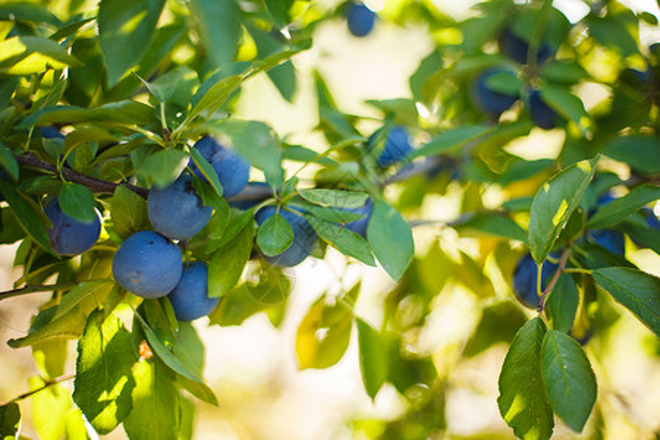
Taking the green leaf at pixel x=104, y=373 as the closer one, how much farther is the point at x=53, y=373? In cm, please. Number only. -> 6.6
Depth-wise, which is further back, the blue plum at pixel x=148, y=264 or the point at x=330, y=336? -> point at x=330, y=336
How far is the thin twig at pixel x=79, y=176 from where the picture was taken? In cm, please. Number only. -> 32.0
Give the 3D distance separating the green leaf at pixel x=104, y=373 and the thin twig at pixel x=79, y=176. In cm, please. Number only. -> 8.1
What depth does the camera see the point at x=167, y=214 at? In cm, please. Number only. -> 31.3
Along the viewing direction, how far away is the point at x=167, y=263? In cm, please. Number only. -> 32.6
